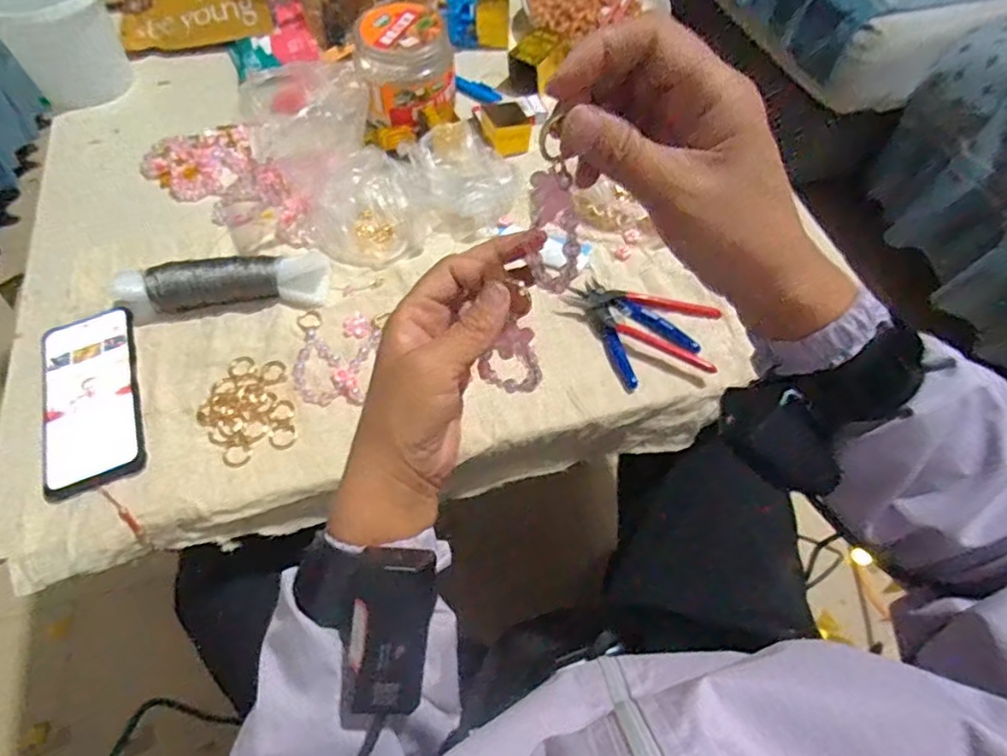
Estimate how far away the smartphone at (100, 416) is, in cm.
49.1
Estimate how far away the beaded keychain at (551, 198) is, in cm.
30.0
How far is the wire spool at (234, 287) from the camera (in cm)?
54.8
